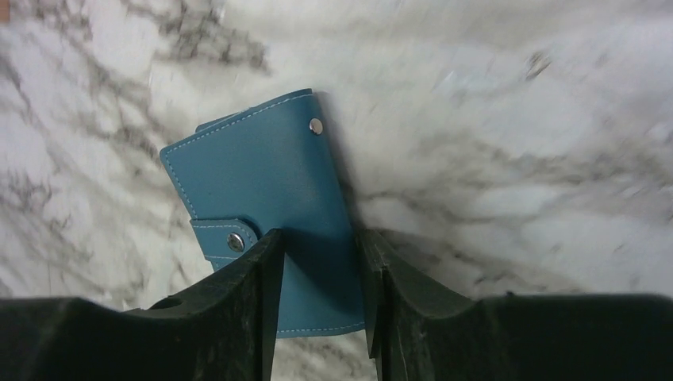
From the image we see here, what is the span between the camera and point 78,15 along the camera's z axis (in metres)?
0.19

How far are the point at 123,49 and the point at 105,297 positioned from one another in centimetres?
18.3

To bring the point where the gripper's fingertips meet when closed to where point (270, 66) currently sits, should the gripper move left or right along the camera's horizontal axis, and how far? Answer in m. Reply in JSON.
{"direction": "left", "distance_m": 0.024}

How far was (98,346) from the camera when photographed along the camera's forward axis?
0.04 metres

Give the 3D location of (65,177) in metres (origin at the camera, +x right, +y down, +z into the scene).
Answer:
(-0.193, -0.011, 0.240)

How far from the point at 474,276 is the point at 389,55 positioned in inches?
3.65

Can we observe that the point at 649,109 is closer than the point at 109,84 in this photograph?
Yes

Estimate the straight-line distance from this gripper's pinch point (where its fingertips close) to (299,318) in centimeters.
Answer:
4.2

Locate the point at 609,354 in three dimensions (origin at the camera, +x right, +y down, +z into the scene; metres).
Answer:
(0.024, 0.014, 0.030)

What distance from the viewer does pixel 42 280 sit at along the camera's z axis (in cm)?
29.5

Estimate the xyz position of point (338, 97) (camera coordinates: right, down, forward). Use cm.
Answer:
(0.0, -3.9, 14.2)

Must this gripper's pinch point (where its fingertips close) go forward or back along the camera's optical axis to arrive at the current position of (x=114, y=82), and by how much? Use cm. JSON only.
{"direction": "forward", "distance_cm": 4.6}

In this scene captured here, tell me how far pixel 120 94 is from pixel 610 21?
0.23 metres

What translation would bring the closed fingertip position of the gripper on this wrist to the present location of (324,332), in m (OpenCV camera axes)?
(0.000, 0.046, 0.008)

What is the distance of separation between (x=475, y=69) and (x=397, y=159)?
0.04 meters

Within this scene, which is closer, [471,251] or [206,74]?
[471,251]

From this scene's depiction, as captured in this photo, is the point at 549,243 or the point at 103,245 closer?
the point at 549,243

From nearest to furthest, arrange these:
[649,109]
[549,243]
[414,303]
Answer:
[414,303] → [649,109] → [549,243]

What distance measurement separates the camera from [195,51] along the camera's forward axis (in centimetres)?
16.6

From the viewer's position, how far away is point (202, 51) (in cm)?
16.4

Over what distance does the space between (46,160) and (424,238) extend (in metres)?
0.27

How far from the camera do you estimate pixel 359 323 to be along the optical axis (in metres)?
0.15

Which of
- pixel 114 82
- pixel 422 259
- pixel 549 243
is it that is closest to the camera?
pixel 549 243

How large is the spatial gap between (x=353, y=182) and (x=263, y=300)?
6.6 centimetres

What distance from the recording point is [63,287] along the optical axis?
0.28m

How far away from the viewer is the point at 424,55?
12.4cm

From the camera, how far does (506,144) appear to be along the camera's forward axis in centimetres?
12.1
